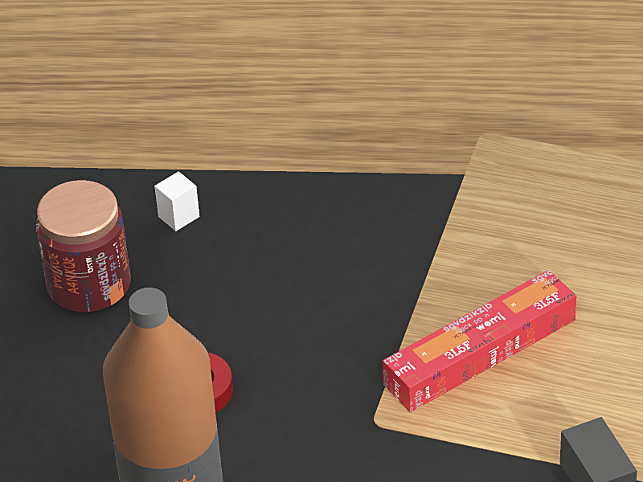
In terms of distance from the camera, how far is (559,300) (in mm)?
2272

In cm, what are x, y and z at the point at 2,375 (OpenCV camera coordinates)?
(-30.2, 12.7, 228.3)

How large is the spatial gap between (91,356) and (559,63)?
5.437 feet

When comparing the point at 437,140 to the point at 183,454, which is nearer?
the point at 183,454

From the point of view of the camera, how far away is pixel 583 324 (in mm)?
2298

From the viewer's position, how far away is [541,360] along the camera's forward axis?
7.443ft

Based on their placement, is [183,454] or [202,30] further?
[202,30]

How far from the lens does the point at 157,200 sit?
2406 mm

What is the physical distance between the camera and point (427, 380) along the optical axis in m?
2.21

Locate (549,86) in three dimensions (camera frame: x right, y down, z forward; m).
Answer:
(0.355, -0.241, 3.758)

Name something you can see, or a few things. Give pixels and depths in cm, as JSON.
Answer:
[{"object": "block", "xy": [177, 201], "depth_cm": 238.5}, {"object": "jar", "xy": [83, 246], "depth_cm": 227.0}]

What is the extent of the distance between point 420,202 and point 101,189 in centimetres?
33.4

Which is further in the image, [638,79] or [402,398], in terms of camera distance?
[638,79]

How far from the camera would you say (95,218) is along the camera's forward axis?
2272 millimetres

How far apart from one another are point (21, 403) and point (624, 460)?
1.854 ft

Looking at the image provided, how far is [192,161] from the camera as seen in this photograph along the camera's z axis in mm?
3671

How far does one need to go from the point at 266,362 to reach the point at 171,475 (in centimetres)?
29.9

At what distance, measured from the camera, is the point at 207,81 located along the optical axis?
379.7cm
